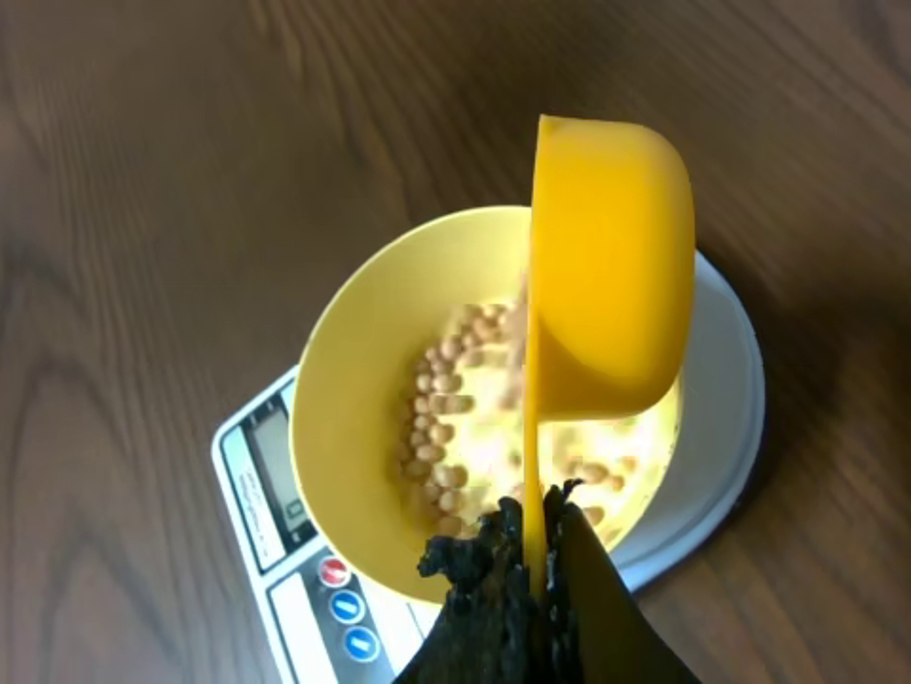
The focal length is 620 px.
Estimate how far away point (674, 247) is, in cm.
10.6
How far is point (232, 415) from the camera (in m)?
0.30
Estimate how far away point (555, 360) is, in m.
0.11
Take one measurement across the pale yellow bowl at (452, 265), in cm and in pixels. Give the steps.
Real span ≈ 10.8 cm
Edges: (352, 565), (435, 221)
Span in the image = √((435 - 352)² + (565 - 221)²) = 354 px
